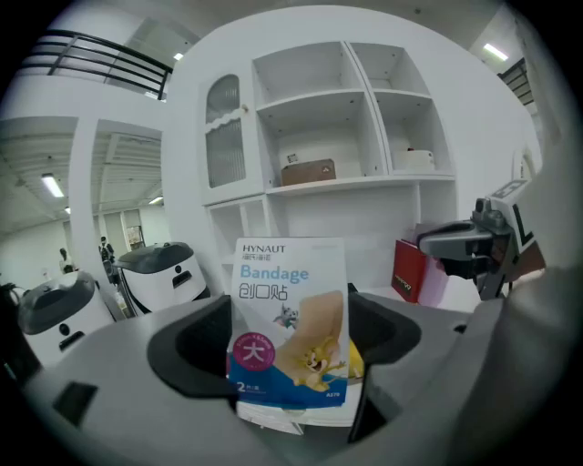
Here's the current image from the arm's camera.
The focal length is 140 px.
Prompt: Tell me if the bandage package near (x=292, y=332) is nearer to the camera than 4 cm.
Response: No

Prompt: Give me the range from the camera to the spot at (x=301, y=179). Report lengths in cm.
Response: Approximately 48 cm

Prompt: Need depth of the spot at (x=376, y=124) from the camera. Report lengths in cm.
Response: Approximately 33 cm

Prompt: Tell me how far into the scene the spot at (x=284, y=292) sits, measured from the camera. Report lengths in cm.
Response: Approximately 9 cm

